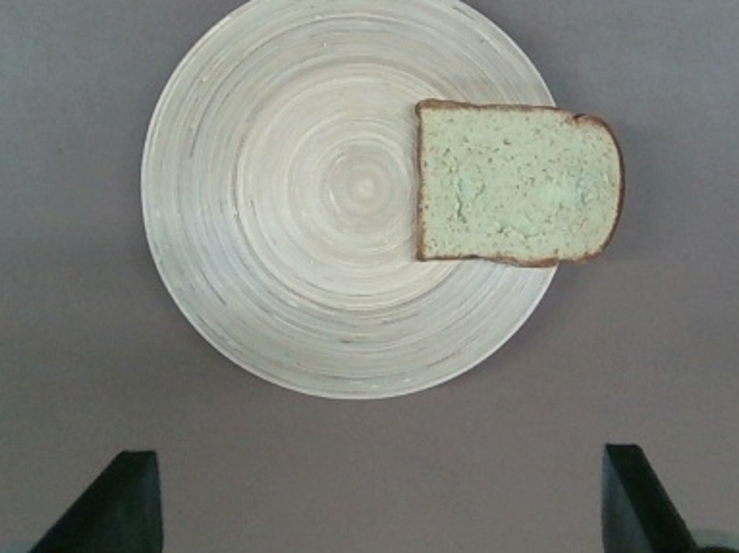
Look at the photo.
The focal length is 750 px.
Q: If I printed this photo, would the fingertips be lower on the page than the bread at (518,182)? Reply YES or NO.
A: YES
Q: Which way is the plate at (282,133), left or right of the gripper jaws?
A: left
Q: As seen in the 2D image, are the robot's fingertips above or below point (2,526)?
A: above
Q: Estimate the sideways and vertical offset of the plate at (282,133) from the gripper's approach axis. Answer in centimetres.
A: left: 9.9 cm and up: 6.2 cm
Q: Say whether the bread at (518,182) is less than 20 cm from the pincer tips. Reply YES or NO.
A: NO
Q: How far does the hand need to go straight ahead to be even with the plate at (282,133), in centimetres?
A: about 38.8 cm
